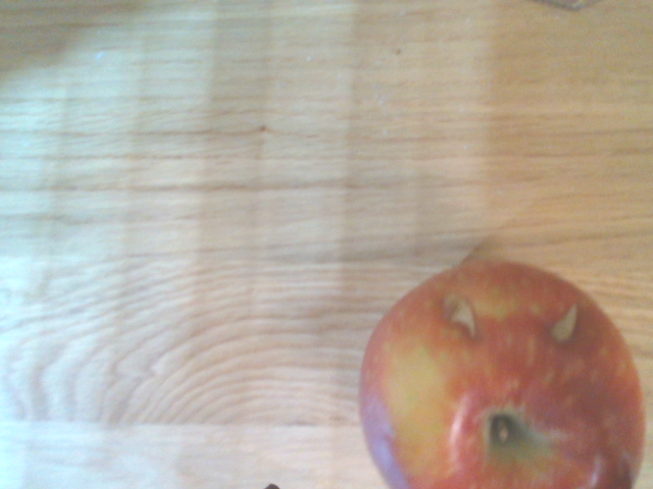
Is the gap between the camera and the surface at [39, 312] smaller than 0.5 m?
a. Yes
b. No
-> a.
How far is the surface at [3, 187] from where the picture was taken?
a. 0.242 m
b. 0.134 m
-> a.
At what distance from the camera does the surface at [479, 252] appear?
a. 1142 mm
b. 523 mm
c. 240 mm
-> c.
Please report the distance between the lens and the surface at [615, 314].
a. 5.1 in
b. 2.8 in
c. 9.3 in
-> c.
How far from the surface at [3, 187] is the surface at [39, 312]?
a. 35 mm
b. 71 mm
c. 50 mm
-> c.
